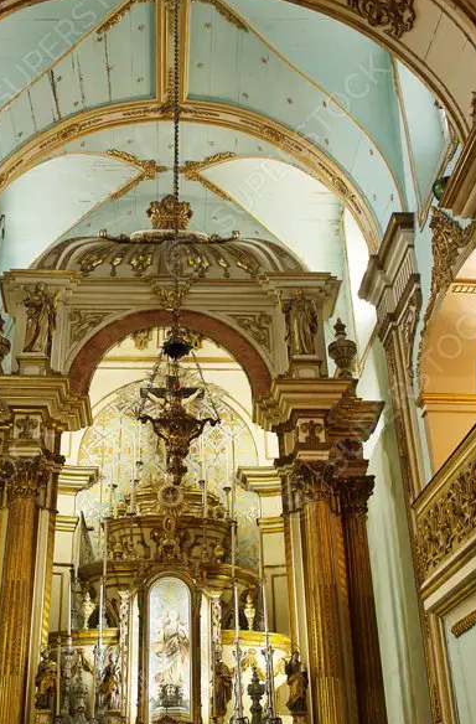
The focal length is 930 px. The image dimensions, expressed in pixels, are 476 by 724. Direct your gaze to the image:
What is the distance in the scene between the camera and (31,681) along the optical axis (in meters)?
10.0

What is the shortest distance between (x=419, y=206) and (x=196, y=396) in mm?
3252

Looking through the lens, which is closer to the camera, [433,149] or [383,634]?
[433,149]

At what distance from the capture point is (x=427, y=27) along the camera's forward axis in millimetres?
7159

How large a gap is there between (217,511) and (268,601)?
1.55 m

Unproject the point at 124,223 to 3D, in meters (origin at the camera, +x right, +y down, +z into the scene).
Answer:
(-1.72, -2.08, 14.01)

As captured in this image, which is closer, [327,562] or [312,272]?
[327,562]

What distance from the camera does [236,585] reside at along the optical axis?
1117 cm

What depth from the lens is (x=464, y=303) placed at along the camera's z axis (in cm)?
932

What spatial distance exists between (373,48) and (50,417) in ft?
19.1

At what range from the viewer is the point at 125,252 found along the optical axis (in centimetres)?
1337

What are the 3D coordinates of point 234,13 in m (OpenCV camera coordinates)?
(-0.05, -3.88, 10.55)

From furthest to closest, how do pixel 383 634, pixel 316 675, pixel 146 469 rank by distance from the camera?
pixel 146 469 → pixel 383 634 → pixel 316 675

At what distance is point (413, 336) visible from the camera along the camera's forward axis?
10397 mm

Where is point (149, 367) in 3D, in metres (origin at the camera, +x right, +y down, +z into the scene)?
(-1.55, 0.10, 16.13)

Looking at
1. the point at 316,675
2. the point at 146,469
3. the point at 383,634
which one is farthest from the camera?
the point at 146,469

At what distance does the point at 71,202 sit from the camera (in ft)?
44.4

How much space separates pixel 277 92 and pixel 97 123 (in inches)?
90.0

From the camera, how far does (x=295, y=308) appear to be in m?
12.7

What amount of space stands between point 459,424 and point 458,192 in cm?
383

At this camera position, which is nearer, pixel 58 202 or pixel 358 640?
pixel 358 640

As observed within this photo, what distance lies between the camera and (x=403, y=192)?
1092cm

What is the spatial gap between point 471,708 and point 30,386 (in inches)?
249
